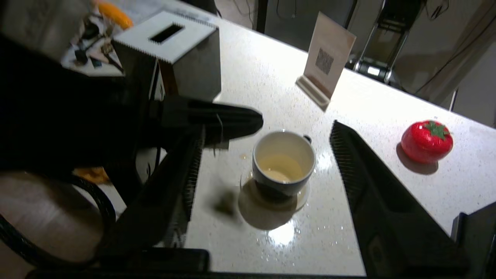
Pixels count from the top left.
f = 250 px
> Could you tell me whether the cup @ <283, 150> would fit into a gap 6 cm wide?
No
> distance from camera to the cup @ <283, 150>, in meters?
Depth: 0.395 m.
